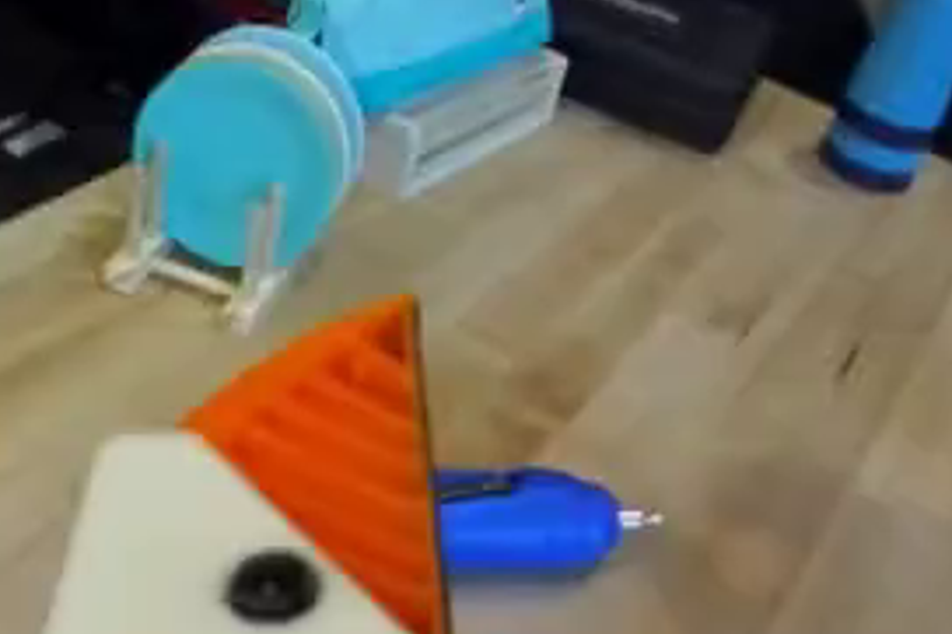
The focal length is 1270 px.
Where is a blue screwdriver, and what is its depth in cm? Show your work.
Location: (537, 520)
Edge pixels: (548, 470), (551, 575)
Size in pixels = sqrt((551 - 548)**2 + (575 - 470)**2) = 105 px
Real size ~ 4.5 cm
Depth = focal length * real size / size in pixels = 1270 * 4.5 / 105 = 54.4 cm
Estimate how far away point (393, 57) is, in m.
0.779
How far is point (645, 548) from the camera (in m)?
0.607
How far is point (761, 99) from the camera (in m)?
1.046
